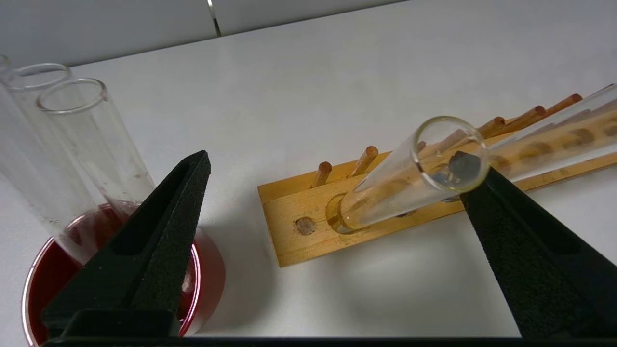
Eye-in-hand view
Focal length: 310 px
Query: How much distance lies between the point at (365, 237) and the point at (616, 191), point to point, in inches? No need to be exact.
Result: 10 in
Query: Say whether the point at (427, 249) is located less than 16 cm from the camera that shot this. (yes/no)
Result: No
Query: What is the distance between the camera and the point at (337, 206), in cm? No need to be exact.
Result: 17 cm
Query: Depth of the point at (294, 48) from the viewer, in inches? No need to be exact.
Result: 12 in
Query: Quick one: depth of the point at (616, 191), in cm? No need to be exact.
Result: 27 cm
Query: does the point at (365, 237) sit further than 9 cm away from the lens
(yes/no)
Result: Yes
